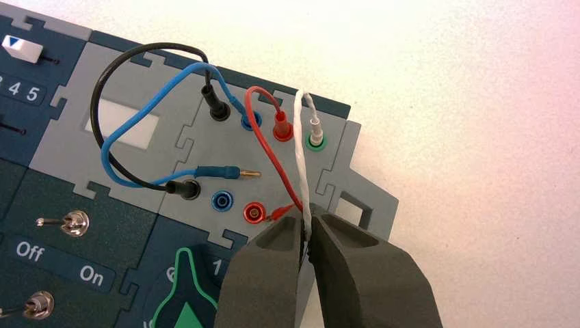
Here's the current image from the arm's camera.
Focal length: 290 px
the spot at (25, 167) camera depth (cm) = 19.6
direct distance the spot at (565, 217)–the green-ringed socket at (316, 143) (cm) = 25.1
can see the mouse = No.
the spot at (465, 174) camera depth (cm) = 27.0
